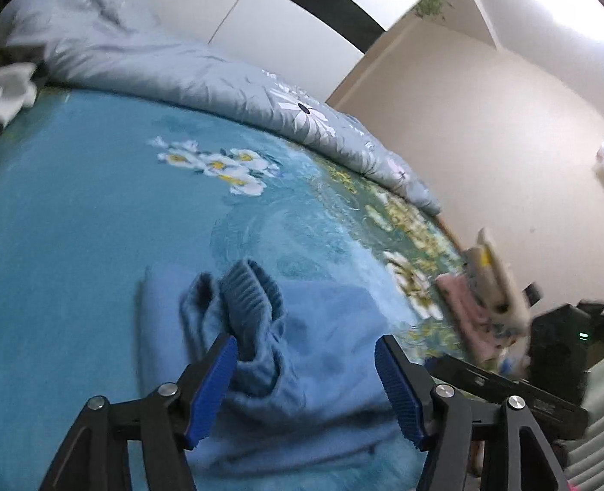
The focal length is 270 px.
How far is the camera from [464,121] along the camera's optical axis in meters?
2.010

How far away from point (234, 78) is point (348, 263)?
54.0 cm

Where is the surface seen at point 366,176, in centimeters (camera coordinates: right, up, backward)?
(20.2, 22.1, -80.6)

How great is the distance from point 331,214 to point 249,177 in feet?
0.524

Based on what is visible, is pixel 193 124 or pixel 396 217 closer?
pixel 193 124

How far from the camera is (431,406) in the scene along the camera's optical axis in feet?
0.210

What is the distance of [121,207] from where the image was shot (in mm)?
217

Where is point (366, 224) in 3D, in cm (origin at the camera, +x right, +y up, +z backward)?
(13.1, 4.4, -53.2)

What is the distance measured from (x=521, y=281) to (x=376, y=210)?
1.807 metres

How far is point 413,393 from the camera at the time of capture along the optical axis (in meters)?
0.070

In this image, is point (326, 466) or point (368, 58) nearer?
point (326, 466)

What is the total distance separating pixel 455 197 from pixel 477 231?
371 mm

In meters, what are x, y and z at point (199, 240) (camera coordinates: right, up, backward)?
(-0.103, 0.007, -0.254)

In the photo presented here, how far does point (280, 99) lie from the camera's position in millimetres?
609

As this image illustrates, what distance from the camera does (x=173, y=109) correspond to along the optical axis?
0.416 meters

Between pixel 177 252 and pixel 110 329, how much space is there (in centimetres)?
10.1

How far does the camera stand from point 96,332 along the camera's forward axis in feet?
0.432

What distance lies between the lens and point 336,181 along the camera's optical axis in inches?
24.44

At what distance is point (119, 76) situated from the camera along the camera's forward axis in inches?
12.82

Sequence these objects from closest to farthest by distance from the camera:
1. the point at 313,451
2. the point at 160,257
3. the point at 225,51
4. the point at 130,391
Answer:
the point at 130,391 → the point at 313,451 → the point at 160,257 → the point at 225,51

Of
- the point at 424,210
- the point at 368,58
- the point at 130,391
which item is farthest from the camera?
the point at 368,58

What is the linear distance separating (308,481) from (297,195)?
1.313 feet

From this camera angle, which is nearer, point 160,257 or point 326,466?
point 326,466
